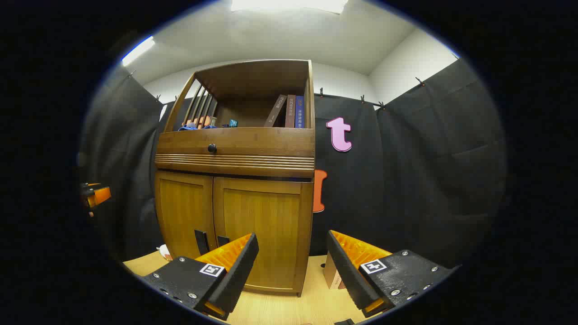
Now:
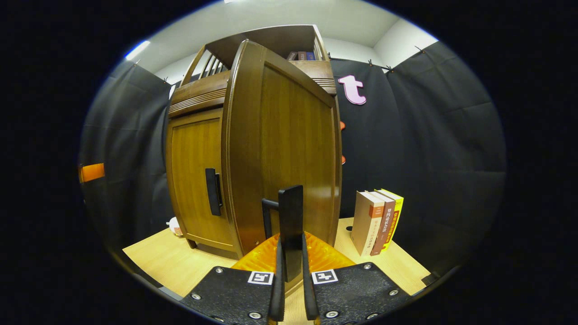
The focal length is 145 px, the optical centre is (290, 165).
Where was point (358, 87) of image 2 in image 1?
[346, 131]
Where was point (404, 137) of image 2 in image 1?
[385, 184]
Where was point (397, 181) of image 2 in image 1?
[373, 225]
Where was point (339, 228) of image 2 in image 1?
[312, 265]
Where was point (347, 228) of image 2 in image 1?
[322, 265]
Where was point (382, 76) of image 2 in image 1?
[372, 115]
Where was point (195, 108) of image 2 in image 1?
[180, 167]
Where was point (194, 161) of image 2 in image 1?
[182, 215]
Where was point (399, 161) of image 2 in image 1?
[378, 206]
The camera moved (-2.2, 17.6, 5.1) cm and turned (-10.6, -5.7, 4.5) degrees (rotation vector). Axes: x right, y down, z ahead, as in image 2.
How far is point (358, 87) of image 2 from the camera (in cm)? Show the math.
In image 1: (346, 131)
Lens distortion: too large to triangulate
Depth ≈ 90.6 cm
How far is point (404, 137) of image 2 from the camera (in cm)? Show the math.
In image 1: (385, 184)
Lens distortion: too large to triangulate
Depth ≈ 85.8 cm
